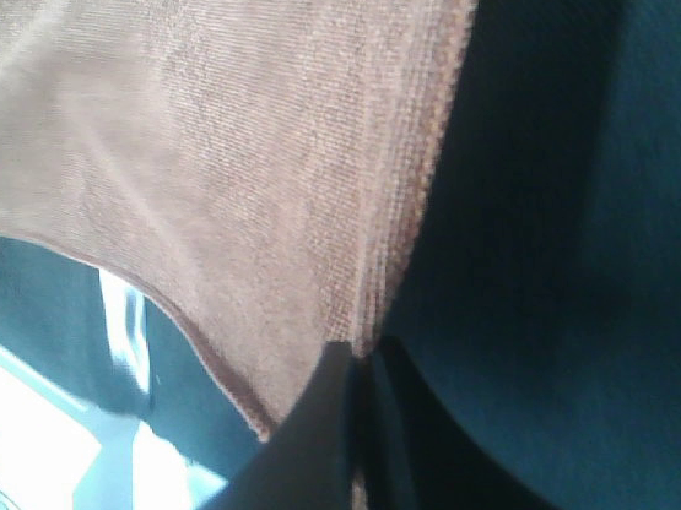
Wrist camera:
[request] Give me the depth of the point at (225, 418).
[reply] Approximately 0.241 m.
[request] Give me the depth of the point at (622, 97).
[reply] Approximately 0.133 m.
[request] Give me the depth of the point at (679, 124).
[reply] Approximately 0.130 m.
[request] Give me the depth of the point at (302, 502).
[reply] Approximately 0.069 m.
[request] Give me the depth of the point at (555, 194).
[reply] Approximately 0.146 m.
[request] Give me the depth of the point at (101, 392).
[reply] Approximately 0.293 m.
[request] Give the depth of the point at (96, 298) relative to the camera.
[reply] Approximately 0.277 m.
